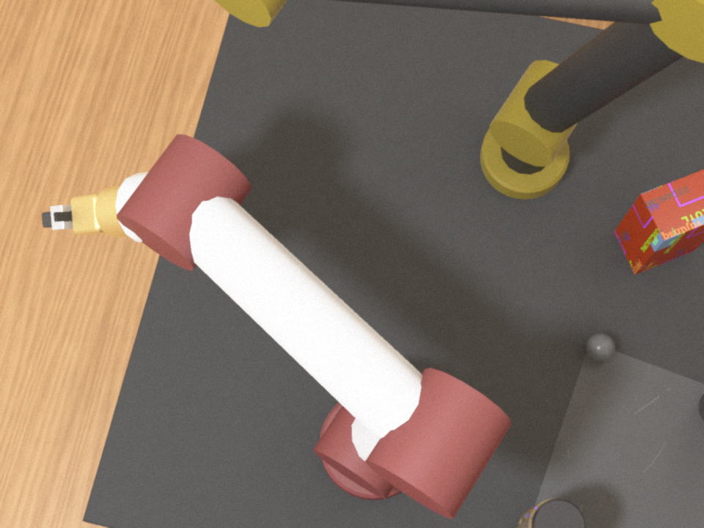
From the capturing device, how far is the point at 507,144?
5.013 ft

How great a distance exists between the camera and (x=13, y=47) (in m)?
2.56

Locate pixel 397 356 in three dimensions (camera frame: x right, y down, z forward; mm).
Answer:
(48, 98, 1240)

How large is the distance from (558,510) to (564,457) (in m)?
0.16

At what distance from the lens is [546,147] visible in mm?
1468

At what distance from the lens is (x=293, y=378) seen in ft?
5.19

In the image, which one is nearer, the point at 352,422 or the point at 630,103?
the point at 352,422

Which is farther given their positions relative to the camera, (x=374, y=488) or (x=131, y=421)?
(x=131, y=421)

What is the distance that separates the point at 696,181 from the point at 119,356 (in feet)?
4.24

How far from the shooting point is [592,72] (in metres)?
1.29

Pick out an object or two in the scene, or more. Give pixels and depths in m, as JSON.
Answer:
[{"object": "ball", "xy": [600, 347], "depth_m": 1.556}]

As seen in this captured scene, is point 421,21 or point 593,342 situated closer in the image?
point 593,342

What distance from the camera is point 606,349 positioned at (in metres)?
1.56

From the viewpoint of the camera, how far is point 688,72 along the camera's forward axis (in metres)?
1.71

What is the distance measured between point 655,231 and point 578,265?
0.528 ft

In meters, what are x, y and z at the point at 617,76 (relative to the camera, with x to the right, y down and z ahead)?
(0.284, -0.200, 1.254)

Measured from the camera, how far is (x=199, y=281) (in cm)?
161.9

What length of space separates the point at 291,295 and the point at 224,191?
0.501ft
